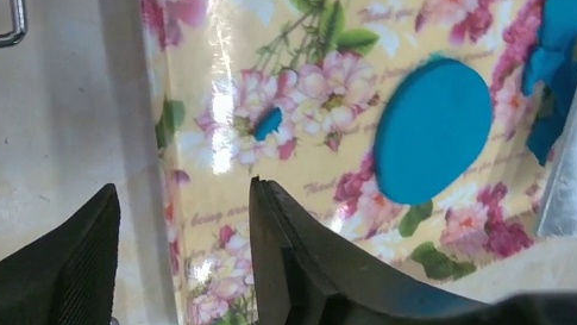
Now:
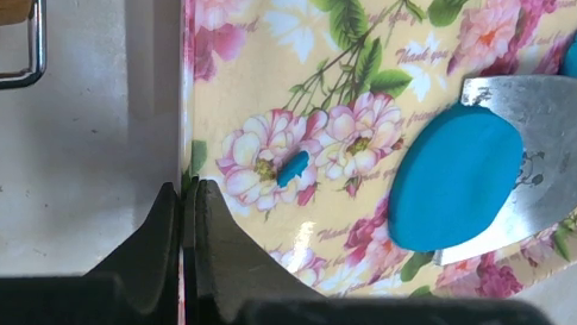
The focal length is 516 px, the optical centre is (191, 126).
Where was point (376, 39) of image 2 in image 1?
[336, 1]
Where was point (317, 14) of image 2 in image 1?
out of view
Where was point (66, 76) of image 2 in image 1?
[52, 42]
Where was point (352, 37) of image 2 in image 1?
[311, 0]
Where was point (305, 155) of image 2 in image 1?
[278, 111]
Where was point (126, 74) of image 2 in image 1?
[103, 39]
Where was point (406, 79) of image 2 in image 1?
[372, 37]
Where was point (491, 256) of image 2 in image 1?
[499, 213]
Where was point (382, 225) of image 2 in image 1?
[370, 179]
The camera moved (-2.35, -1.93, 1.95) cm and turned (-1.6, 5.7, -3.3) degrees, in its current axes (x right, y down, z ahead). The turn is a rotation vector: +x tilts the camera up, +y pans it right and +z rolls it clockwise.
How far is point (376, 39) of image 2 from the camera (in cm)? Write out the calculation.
Match in image 1: (336, 1)
Lens distortion: small
With the camera's turn undone = (336, 1) rotated by (1.6, -5.7, 3.3) degrees = (290, -4)
Shift in x = 290 − 376 = -86 px
Pixels from centre = 290 − 191 = 99 px
Depth = (focal length × move right − pixels from centre × move ahead) / shift = (516 × (-2.35) − 99 × 1.95) / (-86) = (-1212.6 − 193.05) / (-86) = -1405.65 / (-86) = 16.3 cm
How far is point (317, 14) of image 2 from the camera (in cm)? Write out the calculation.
Match in image 1: out of view, so can't triangulate
Estimated depth ≈ 14.9 cm
